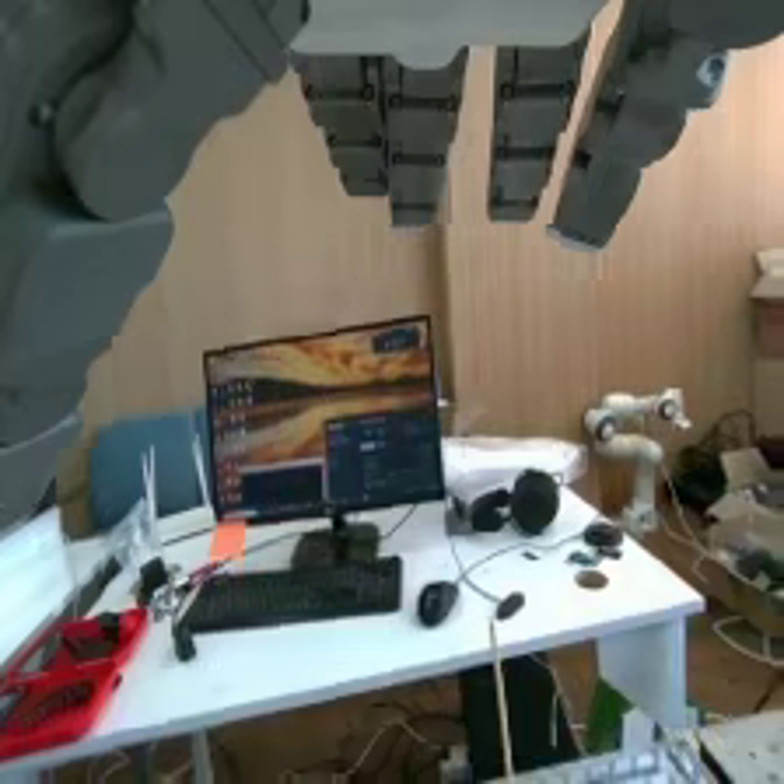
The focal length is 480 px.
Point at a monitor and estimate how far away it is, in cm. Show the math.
Position in the image: (337, 421)
Edges: (210, 456), (439, 431)
Size in pixels = sqrt((439 - 210)**2 + (456 - 431)**2) = 230 px
Physical size ~ 52.8 cm
Distance = focal length * physical size / size in pixels = 480 * 52.8 / 230 = 110.2 cm
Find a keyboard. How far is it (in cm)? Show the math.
Position in the image: (225, 603)
Edges: (192, 606), (401, 584)
Size in pixels = sqrt((401 - 192)**2 + (606 - 584)**2) = 210 px
Physical size ~ 42.4 cm
Distance = focal length * physical size / size in pixels = 480 * 42.4 / 210 = 96.9 cm
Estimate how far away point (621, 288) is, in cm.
270.5
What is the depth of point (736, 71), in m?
2.697
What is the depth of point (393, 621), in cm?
86.3
